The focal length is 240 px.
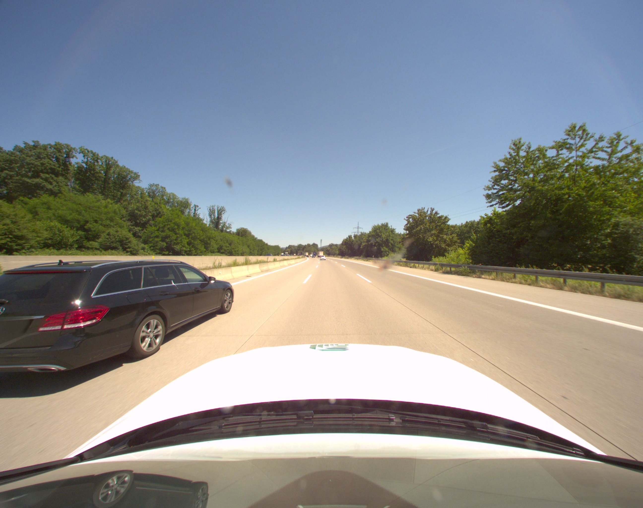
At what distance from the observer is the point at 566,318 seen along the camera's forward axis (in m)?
5.42

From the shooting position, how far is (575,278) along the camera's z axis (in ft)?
31.4

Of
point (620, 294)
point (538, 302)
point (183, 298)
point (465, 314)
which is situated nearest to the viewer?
point (183, 298)

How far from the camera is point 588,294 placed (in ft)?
28.0

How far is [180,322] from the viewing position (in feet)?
15.1

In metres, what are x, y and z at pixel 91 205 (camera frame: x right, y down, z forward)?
(-39.03, -7.73, 40.08)

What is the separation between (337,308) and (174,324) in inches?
157

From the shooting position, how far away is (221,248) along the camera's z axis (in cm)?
7732

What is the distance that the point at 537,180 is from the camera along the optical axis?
51.0 ft

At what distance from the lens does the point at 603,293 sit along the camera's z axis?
823 cm

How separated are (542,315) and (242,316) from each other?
7.32 meters

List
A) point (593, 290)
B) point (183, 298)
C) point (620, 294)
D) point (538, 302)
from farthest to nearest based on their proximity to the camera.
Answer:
point (593, 290)
point (620, 294)
point (538, 302)
point (183, 298)

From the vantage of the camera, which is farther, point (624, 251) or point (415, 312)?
point (624, 251)

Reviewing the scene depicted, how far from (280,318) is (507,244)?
1924 cm

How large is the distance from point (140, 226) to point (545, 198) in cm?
5727

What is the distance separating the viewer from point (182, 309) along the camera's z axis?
4.61 meters

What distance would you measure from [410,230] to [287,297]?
103 ft

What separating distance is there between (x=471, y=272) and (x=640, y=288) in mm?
8232

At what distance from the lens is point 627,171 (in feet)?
42.6

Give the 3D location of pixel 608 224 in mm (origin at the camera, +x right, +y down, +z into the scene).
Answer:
(15253, -1475, 13000)

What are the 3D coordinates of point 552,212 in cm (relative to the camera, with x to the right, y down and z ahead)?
(1448, -255, 1539)

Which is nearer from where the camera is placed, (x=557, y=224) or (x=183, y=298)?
(x=183, y=298)

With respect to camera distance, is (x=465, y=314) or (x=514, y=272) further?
(x=514, y=272)
